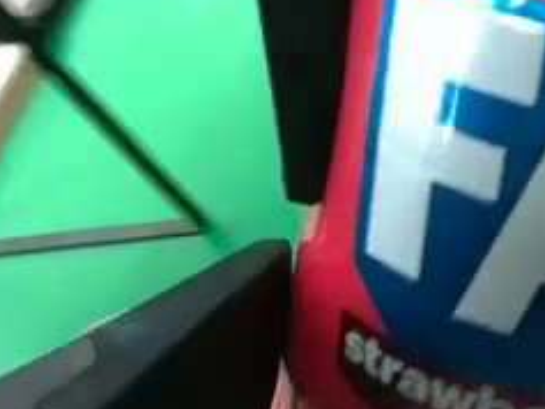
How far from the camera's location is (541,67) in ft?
0.195

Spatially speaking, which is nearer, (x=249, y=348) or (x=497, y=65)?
(x=497, y=65)

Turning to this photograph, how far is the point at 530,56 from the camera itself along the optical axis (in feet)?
0.196

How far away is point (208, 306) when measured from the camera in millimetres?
86

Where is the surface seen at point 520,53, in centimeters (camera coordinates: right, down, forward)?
(2.1, -1.3, 6.0)

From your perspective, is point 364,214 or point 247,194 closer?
point 364,214

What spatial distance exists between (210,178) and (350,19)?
1.292ft

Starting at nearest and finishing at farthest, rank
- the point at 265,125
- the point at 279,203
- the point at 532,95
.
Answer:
the point at 532,95 → the point at 279,203 → the point at 265,125

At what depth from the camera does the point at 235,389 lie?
9.1cm

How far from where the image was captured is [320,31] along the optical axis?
0.082 meters

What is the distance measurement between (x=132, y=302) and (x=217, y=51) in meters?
0.193

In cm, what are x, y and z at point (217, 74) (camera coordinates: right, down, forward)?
(-3.6, -8.9, 52.7)

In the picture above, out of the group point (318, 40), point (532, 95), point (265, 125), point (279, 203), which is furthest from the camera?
point (265, 125)

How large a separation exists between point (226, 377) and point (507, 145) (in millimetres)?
42

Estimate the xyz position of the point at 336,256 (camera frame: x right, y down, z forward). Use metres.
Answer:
(0.007, 0.006, 0.085)

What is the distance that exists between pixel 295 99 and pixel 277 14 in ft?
0.033

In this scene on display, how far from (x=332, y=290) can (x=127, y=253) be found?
0.386m

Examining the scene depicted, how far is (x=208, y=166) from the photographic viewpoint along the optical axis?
1.561 feet

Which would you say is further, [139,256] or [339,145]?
[139,256]

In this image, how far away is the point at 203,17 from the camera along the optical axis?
57.4cm

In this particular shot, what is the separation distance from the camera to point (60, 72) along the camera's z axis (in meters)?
0.362

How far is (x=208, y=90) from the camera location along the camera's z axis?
522 mm

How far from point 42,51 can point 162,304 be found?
29.0 centimetres
